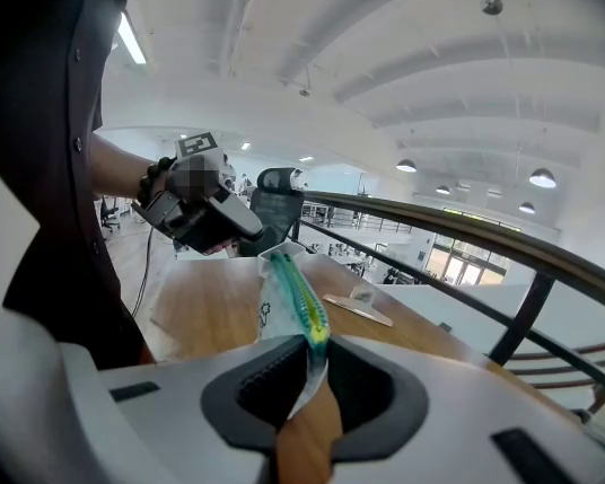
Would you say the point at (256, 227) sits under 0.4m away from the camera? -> yes
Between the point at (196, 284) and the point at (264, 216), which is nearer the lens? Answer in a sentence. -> Between the point at (264, 216) and the point at (196, 284), the one more in the foreground is the point at (196, 284).
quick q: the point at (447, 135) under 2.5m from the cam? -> no
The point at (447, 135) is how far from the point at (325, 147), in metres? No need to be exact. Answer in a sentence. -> The distance separating the point at (325, 147) and the point at (447, 135) is roughly 3.4m.
